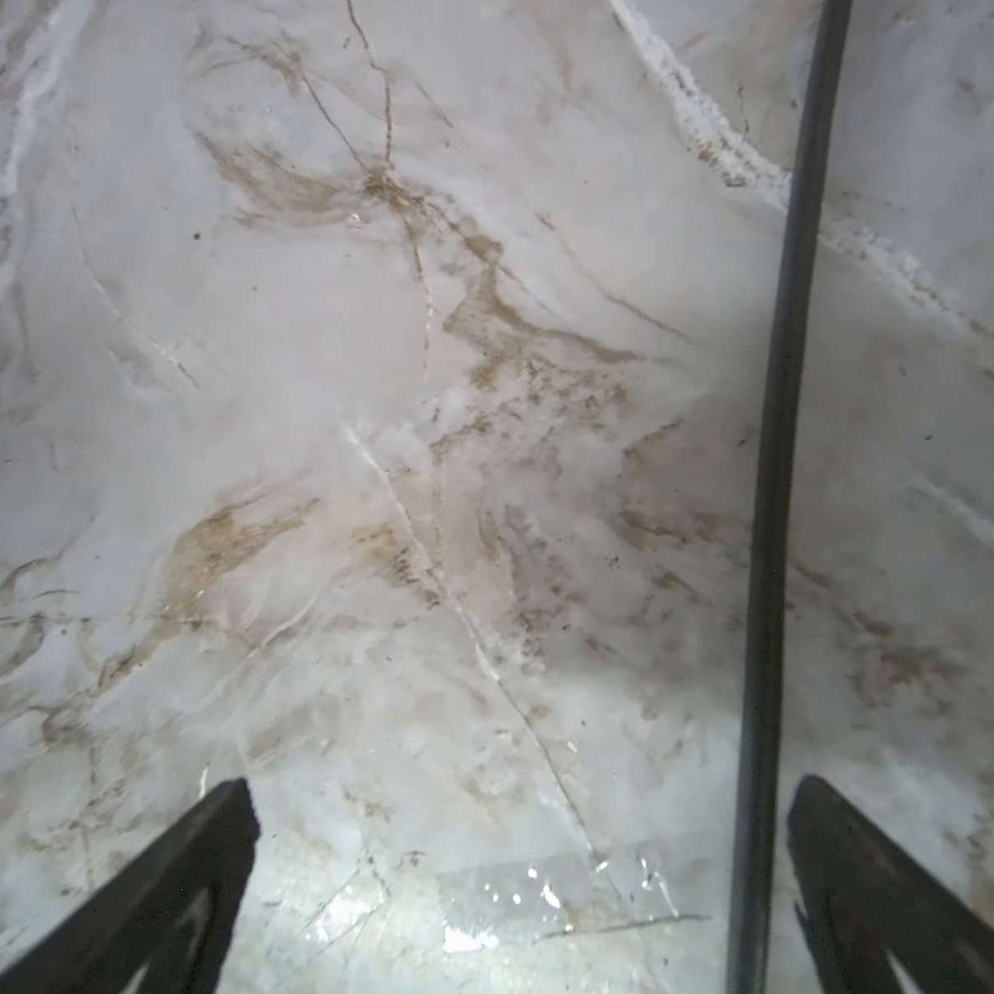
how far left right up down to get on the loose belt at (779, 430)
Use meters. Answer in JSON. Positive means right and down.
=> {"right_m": 0.066, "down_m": -0.037}
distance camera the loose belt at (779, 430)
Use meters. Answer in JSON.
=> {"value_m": 0.145}
